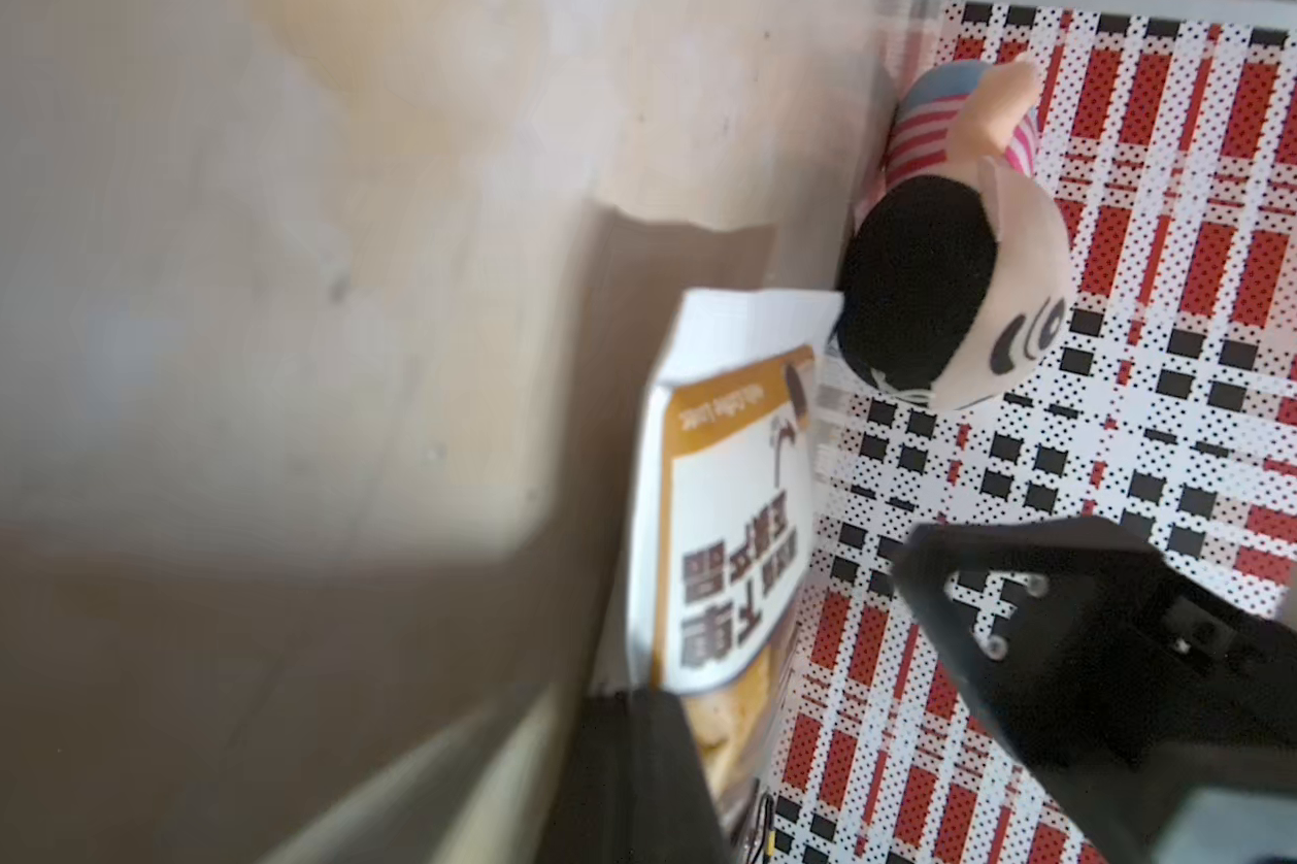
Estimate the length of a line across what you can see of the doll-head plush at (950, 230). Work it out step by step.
Real span ≈ 16.4 cm
Edges: (945, 64), (957, 406)
Span in pixels = √((957 − 945)² + (406 − 64)²) = 342 px
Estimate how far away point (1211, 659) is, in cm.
17.6
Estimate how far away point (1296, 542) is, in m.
0.519
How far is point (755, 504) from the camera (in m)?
0.119
